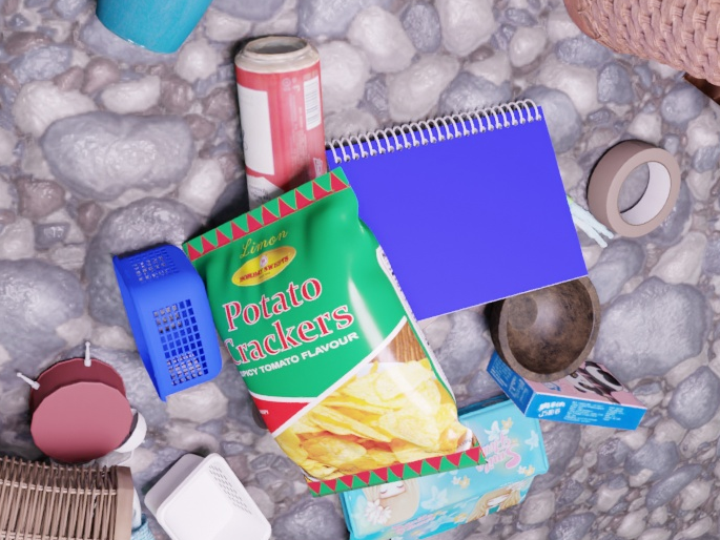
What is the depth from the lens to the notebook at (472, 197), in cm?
85.6
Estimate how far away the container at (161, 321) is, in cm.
80.7
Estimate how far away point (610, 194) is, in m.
0.950
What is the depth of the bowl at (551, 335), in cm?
97.8
